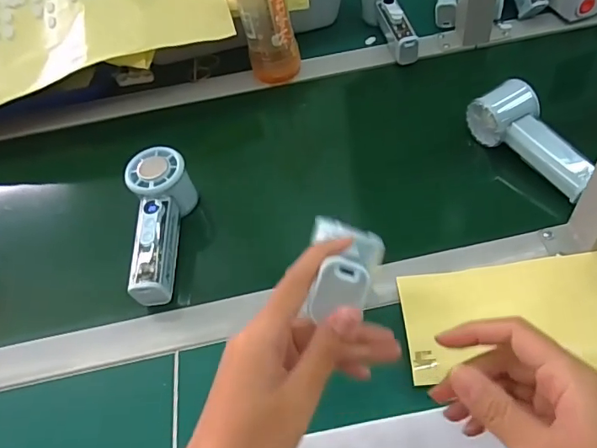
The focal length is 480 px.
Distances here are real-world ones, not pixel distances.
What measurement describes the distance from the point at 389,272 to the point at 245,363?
20.5cm

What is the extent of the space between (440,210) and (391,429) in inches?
26.95

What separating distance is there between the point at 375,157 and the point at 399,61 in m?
0.48

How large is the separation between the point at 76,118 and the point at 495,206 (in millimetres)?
713

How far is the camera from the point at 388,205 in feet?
3.55

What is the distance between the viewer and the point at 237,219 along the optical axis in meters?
0.85

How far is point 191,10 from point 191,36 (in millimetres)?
36

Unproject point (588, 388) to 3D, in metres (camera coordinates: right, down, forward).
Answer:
(0.141, 0.080, 0.221)

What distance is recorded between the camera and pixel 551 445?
8.53 inches

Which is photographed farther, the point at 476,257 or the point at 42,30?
the point at 42,30

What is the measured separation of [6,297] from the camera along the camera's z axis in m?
0.61

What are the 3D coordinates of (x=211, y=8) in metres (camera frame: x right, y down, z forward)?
(-0.103, -0.262, 0.582)

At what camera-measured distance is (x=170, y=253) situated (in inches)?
18.66

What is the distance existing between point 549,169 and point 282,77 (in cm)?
34.5

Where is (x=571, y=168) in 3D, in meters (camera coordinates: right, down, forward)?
(0.265, -0.054, 0.437)

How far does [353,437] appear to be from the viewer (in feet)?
1.13

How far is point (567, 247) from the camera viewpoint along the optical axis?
1.394ft

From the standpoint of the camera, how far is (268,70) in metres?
0.61

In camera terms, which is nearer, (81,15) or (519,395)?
(519,395)

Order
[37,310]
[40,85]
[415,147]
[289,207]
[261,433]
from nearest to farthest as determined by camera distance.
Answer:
[261,433]
[40,85]
[37,310]
[289,207]
[415,147]

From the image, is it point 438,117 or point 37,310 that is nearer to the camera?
point 37,310

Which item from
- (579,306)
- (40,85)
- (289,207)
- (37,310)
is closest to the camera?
(579,306)

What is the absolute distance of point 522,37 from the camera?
0.62 m
